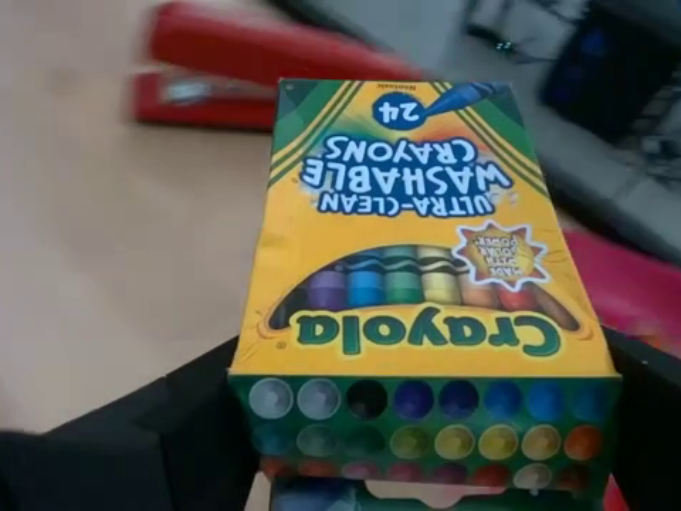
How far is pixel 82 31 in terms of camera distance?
0.321 meters

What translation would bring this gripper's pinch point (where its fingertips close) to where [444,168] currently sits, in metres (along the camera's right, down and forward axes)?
(0.006, -0.041, 0.005)

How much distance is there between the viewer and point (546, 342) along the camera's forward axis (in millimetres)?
80

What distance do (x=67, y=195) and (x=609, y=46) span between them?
2183 mm

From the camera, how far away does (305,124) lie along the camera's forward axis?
12.4 centimetres

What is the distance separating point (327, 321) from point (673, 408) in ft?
0.190

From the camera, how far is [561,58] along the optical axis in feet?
6.436

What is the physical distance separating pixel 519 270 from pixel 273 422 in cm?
5.6

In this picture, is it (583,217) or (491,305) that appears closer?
(491,305)

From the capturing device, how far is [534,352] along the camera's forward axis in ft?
0.257

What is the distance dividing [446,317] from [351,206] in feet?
0.114

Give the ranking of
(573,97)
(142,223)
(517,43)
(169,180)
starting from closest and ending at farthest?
(142,223)
(169,180)
(573,97)
(517,43)

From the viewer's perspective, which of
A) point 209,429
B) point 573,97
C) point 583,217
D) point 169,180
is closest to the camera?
point 209,429

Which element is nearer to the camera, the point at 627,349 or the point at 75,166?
the point at 627,349

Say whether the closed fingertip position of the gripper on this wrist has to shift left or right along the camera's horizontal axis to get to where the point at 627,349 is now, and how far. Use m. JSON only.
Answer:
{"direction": "right", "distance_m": 0.031}

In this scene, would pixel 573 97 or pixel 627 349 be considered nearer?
pixel 627 349

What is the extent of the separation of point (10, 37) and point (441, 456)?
35.7 centimetres

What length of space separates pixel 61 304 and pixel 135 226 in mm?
50

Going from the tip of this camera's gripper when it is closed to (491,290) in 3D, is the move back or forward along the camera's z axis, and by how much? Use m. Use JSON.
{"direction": "back", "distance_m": 0.019}

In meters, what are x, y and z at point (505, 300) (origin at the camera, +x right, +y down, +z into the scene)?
(0.032, 0.009, 0.087)

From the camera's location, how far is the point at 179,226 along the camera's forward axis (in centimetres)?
24.1

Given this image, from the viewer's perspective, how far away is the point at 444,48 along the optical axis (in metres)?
2.213

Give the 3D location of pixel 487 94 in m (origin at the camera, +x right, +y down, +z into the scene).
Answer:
(0.042, -0.046, 0.129)

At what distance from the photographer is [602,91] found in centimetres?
191.9

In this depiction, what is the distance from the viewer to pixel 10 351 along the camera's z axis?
7.42 inches

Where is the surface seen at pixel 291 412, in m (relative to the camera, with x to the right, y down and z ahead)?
(-0.008, 0.026, 0.078)

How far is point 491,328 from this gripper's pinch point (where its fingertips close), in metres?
0.027
